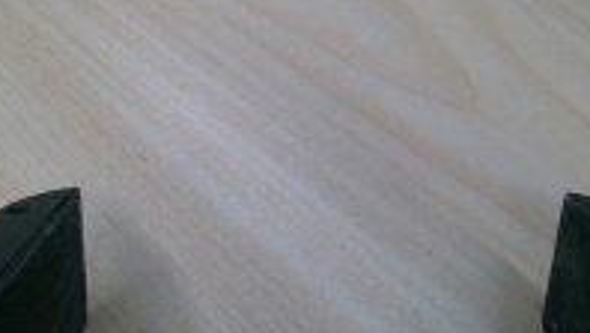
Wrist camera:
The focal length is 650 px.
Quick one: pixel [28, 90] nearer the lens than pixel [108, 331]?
No
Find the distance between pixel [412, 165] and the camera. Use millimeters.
The depth is 122 mm.
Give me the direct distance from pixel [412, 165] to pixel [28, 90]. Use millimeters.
Around 76 mm.
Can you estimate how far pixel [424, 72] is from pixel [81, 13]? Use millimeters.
Best guess: 73 mm.
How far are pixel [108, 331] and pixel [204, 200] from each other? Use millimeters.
Somewhere around 28 mm.
